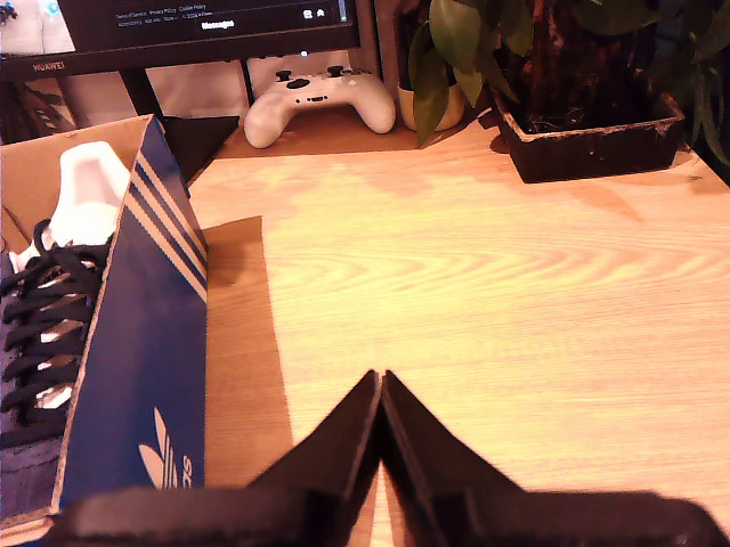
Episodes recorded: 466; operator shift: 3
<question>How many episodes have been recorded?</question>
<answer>466 episodes</answer>
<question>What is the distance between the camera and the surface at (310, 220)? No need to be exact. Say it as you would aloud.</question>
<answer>Forty-two centimetres</answer>
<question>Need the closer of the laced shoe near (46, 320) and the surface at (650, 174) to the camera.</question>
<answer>The laced shoe near (46, 320)</answer>
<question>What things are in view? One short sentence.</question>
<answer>A shoe in a blue box, a monitor, a game controller, potted plants and a dark gripper are in view at a wooden table.</answer>
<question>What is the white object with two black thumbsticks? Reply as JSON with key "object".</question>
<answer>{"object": "game controller"}</answer>
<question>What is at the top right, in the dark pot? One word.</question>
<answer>Plant</answer>
